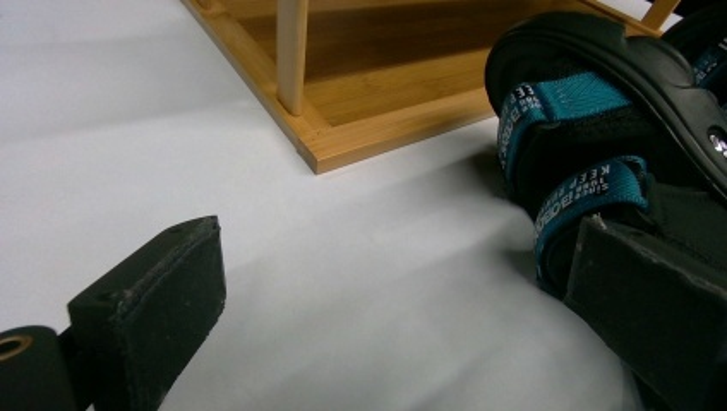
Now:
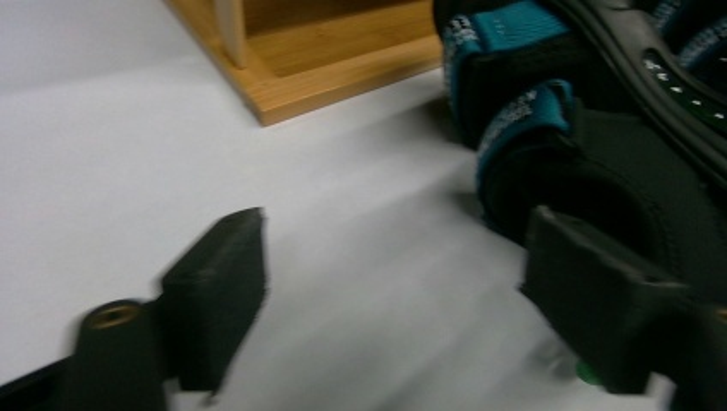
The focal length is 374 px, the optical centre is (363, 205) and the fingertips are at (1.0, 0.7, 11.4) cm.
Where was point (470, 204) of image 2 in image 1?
[523, 264]
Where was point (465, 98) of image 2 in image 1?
[521, 160]
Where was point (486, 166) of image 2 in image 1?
[551, 234]
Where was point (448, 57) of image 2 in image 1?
[510, 121]
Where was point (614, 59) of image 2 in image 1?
[680, 134]
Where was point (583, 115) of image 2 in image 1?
[657, 191]
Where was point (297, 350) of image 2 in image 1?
out of view
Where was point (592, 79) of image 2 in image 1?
[655, 152]
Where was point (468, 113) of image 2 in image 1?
[522, 174]
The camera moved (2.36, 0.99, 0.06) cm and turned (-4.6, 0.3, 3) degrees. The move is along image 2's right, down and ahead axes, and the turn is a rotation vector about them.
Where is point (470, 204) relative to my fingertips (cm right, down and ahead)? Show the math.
In image 1: (523, 264)
Lens distortion: small
Without the rotation = (523, 264) rotated by (4.6, -0.3, -3) degrees = (521, 225)
Parallax in x = 521 - 470 = 51 px
Pixels from centre = 521 - 363 = 158 px
Depth = (focal length × move right - pixels from centre × move ahead) / parallax = (374 × 2.36 - 158 × 0.06) / 51 = (882.64 - 9.48) / 51 = 873.16 / 51 = 17.1 cm
Right of the camera = (x - centre x) × depth / focal length = (470 - 363) × 17.1 / 374 = 4.9 cm
Down from the camera = (y - centre y) × depth / focal length = (204 - 205) × 17.1 / 374 = 0.0 cm
From the fingertips = (right, down, depth) - fingertips = (4.9, 0.0, 17.1) - (1.0, 0.7, 11.4) = (3.9, -0.7, 5.7) cm
Between the fingers? no
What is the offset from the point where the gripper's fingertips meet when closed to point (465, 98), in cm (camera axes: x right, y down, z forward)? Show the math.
In image 1: (521, 160)
Lens distortion: small
Without the rotation = (521, 160) rotated by (4.6, -0.3, -3) degrees = (517, 121)
Parallax in x = 517 - 465 = 52 px
Pixels from centre = 517 - 363 = 154 px
Depth = (focal length × move right - pixels from centre × move ahead) / parallax = (374 × 2.36 - 154 × 0.06) / 52 = (882.64 - 9.24) / 52 = 873.4 / 52 = 16.8 cm
Right of the camera = (x - centre x) × depth / focal length = (465 - 363) × 16.8 / 374 = 4.6 cm
Down from the camera = (y - centre y) × depth / focal length = (98 - 205) × 16.8 / 374 = -4.8 cm
From the fingertips = (right, down, depth) - fingertips = (4.6, -4.8, 16.8) - (1.0, 0.7, 11.4) = (3.6, -5.5, 5.4) cm
Between the fingers? no
